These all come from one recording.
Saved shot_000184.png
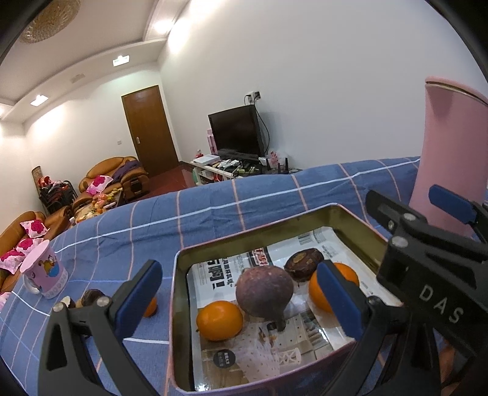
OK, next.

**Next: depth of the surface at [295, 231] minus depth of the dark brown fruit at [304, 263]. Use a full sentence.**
Relative to the dark brown fruit at [304, 263], the surface at [295, 231] is further back by 5.6 cm.

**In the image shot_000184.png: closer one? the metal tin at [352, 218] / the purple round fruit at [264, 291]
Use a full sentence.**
In the depth comparison of the metal tin at [352, 218] and the purple round fruit at [264, 291], the closer one is the purple round fruit.

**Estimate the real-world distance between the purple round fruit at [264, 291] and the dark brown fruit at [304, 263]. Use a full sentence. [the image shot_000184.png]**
The dark brown fruit at [304, 263] lies at a distance from the purple round fruit at [264, 291] of about 5.4 cm.

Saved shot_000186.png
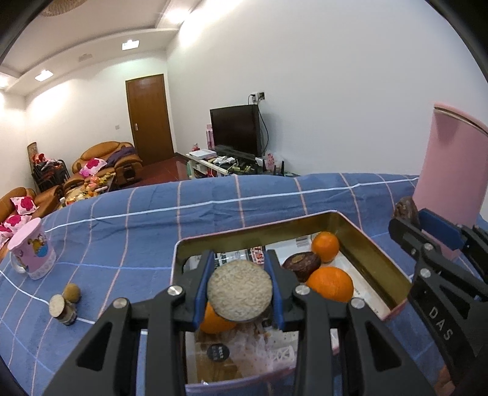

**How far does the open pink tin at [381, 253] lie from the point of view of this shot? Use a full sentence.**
The open pink tin at [381, 253] appears at a camera distance of 14.0 cm.

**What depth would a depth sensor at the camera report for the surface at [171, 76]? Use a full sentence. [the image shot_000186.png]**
The depth of the surface at [171, 76] is 299.9 cm.

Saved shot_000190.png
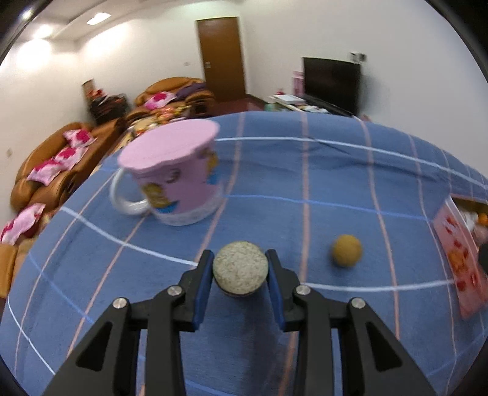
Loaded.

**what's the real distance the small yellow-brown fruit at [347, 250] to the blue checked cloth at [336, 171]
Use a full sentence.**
The distance from the small yellow-brown fruit at [347, 250] to the blue checked cloth at [336, 171] is 12.0 cm.

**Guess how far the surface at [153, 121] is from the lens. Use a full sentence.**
The range from the camera to the surface at [153, 121] is 158.8 cm.

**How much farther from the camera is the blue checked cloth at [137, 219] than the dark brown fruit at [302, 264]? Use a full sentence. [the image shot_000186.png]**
How much farther the blue checked cloth at [137, 219] is than the dark brown fruit at [302, 264] from the camera: 8.6 cm.

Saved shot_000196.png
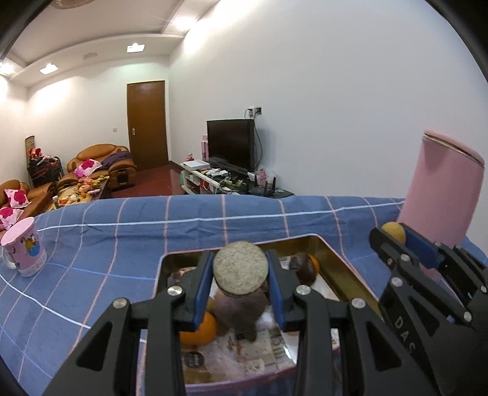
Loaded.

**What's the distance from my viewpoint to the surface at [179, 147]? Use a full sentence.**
The surface at [179, 147] sits 347.7 cm from the camera.

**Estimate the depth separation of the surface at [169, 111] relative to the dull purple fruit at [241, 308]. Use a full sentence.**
The difference in camera distance, the surface at [169, 111] minus the dull purple fruit at [241, 308], is 346.6 cm.

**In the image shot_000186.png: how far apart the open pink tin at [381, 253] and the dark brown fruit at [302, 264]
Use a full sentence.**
From the open pink tin at [381, 253] to the dark brown fruit at [302, 264] it is 8.5 cm.

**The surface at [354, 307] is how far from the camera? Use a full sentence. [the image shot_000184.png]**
The surface at [354, 307] sits 6.1 cm from the camera.

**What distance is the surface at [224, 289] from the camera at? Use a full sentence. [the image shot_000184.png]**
Along the camera's viewing axis, the surface at [224, 289] is 19.0 cm out.

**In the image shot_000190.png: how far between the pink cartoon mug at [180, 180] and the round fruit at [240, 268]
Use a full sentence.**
The distance from the pink cartoon mug at [180, 180] to the round fruit at [240, 268] is 8.9 cm.

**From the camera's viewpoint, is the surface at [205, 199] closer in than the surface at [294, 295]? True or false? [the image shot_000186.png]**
False.

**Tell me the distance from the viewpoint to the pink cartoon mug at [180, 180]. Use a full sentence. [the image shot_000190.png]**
The pink cartoon mug at [180, 180] sits 14.8 cm from the camera.

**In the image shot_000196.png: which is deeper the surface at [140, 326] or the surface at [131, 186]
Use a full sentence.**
Of the pair the surface at [140, 326] and the surface at [131, 186], the one farther out is the surface at [131, 186].

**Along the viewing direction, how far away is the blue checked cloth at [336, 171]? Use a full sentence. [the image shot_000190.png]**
The depth of the blue checked cloth at [336, 171] is 20.5 cm.

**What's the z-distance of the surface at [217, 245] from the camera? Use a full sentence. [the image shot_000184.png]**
The z-distance from the camera to the surface at [217, 245] is 20.3 cm.

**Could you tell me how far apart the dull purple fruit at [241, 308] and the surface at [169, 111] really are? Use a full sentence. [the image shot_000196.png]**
distance from the dull purple fruit at [241, 308] to the surface at [169, 111] is roughly 443.8 cm

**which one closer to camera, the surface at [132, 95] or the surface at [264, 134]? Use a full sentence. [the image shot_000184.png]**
In the depth comparison of the surface at [132, 95] and the surface at [264, 134], the closer one is the surface at [264, 134].

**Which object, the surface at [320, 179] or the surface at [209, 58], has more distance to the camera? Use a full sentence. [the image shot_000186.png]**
For the surface at [320, 179] versus the surface at [209, 58], the deeper object is the surface at [209, 58].

